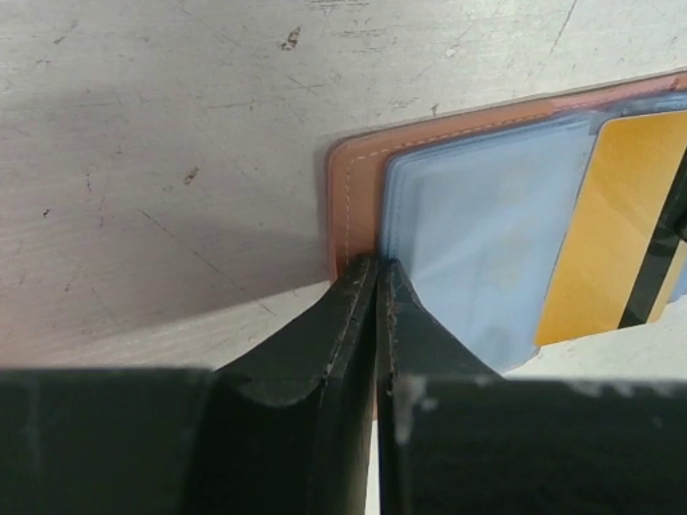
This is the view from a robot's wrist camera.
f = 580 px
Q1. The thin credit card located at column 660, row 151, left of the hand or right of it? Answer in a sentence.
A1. Horizontally, the thin credit card located at column 660, row 151 is offset from the gripper to the right.

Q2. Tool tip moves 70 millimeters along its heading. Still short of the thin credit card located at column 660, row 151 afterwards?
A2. no

